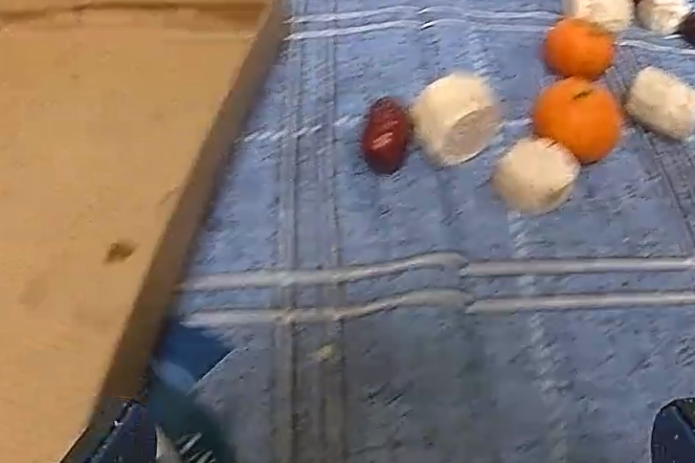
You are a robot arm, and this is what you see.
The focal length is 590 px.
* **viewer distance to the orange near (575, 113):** 0.219 m
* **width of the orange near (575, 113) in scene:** 0.036 m
